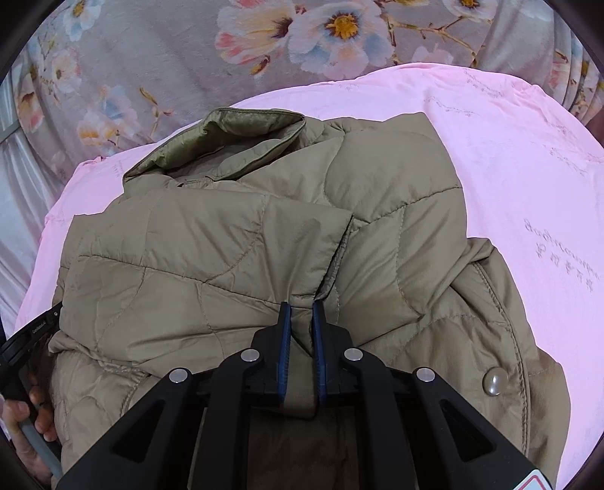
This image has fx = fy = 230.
Range to the point at (181, 98)?
Answer:
40 cm
Say which is more distant from the camera: the point at (228, 145) or the point at (449, 325).
Answer:
the point at (228, 145)
Taking depth into account, what's the distance between the point at (321, 302) and the point at (302, 395)?
Answer:
4 cm
the point at (225, 150) further than 20 cm from cam
Answer yes or no.
Answer:
yes
Camera-wise, the point at (302, 395) or the point at (321, 302), which is closer?
Answer:
the point at (302, 395)
